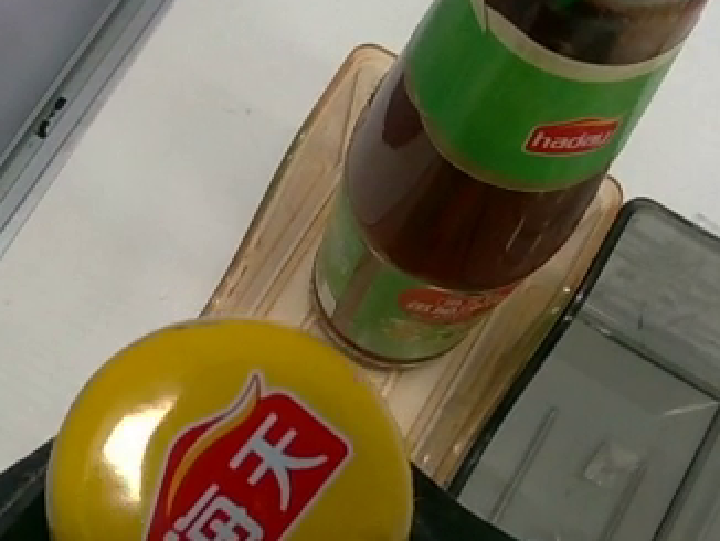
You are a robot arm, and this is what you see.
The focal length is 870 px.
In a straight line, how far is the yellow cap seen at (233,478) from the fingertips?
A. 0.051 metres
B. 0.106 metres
A. 0.051 metres

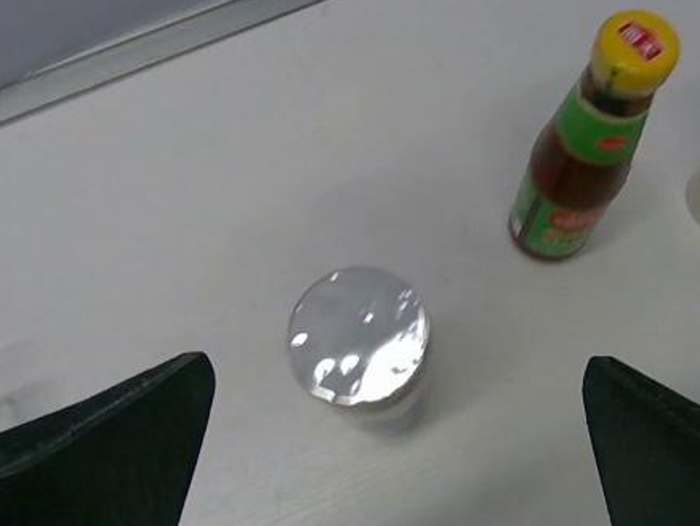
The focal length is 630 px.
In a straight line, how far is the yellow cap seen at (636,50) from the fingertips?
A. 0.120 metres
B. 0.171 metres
B. 0.171 metres

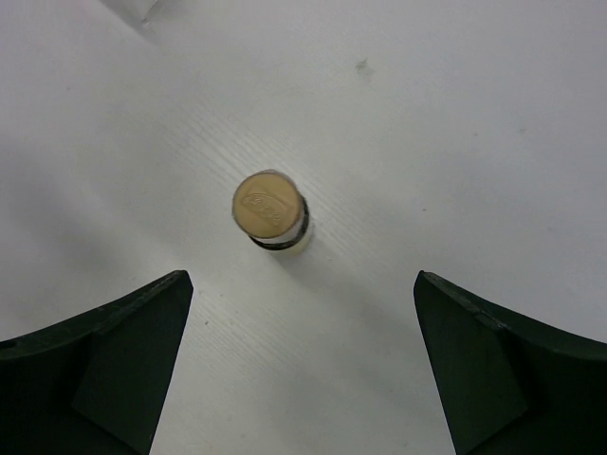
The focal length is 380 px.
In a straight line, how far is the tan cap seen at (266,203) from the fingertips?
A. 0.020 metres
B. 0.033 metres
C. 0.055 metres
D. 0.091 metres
B. 0.033 metres

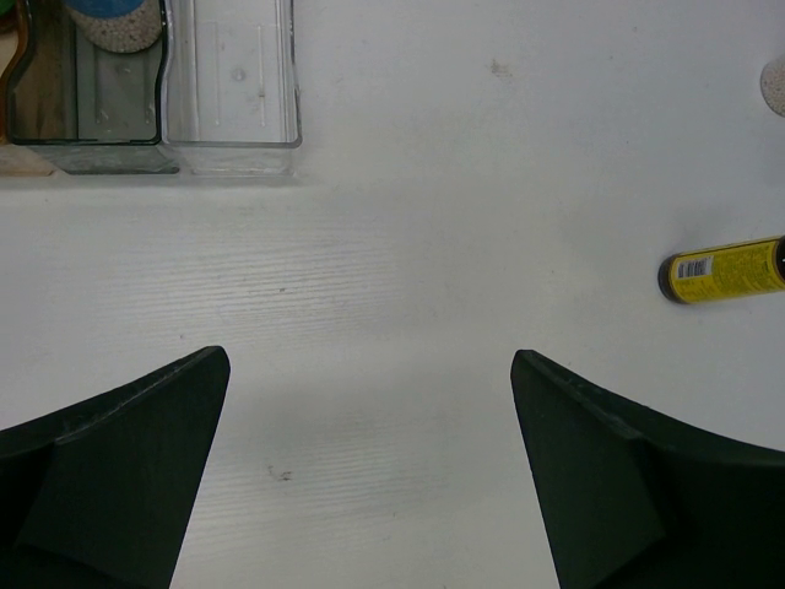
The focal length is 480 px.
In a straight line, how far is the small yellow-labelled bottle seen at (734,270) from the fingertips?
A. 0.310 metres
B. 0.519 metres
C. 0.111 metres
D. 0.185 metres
A. 0.310 metres

